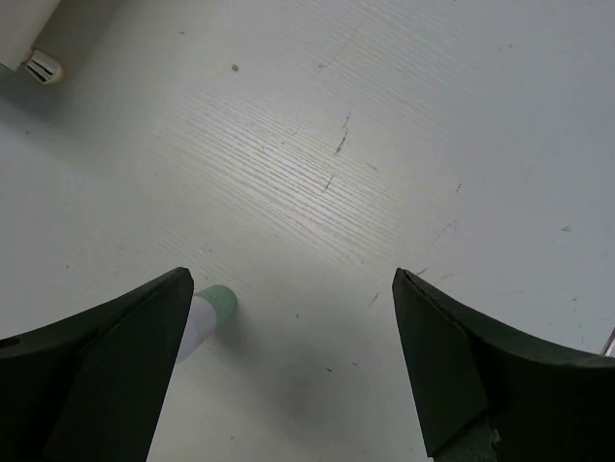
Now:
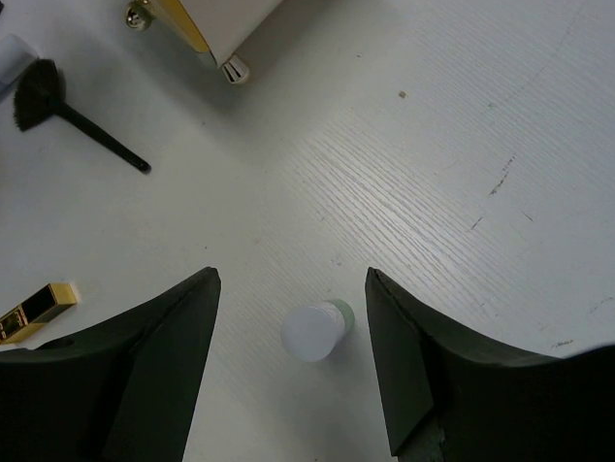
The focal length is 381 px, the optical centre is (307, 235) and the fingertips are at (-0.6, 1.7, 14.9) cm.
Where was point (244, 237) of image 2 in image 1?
[107, 245]
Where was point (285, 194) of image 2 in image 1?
[139, 192]
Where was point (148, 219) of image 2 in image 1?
out of view
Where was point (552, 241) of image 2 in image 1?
[396, 185]
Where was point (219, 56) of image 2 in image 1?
[8, 58]
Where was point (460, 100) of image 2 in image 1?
[291, 65]
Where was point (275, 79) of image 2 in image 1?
[97, 70]
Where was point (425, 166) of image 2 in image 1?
[271, 136]
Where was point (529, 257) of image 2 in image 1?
[379, 204]
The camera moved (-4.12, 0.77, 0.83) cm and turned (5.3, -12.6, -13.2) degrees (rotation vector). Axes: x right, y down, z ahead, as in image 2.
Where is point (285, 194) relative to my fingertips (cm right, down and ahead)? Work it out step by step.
In image 1: (139, 192)
Lens distortion: small
With the camera's turn undone = (139, 192) rotated by (-5.3, 12.6, 13.2) degrees = (241, 204)
Parallax in x = 241 − 285 = -44 px
Pixels from centre = 241 − 307 = -66 px
Depth = (focal length × move right − pixels from centre × move ahead) / parallax = (381 × (-4.12) − (-66) × 0.83) / (-44) = (-1569.72 − (-54.78)) / (-44) = -1514.94 / (-44) = 34.4 cm
Right of the camera = (x − centre x) × depth / focal length = (285 − 307) × 34.4 / 381 = -2.0 cm
Down from the camera = (y − centre y) × depth / focal length = (194 − 235) × 34.4 / 381 = -3.7 cm
From the fingertips = (right, down, depth) − fingertips = (-2.0, -3.7, 34.4) − (-0.6, 1.7, 14.9) = (-1.4, -5.4, 19.5) cm
Between the fingers? no
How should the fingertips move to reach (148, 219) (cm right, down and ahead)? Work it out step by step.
In image 1: out of view, so can't triangulate
Depth by eye ≈ 36.2 cm
Right of the camera = (x − centre x) × depth / focal length = (148 − 307) × 36.2 / 381 = -15.1 cm
Down from the camera = (y − centre y) × depth / focal length = (219 − 235) × 36.2 / 381 = -1.5 cm
From the fingertips = (right, down, depth) − fingertips = (-15.1, -1.5, 36.2) − (-0.6, 1.7, 14.9) = (-14.5, -3.2, 21.3) cm
Between the fingers? no
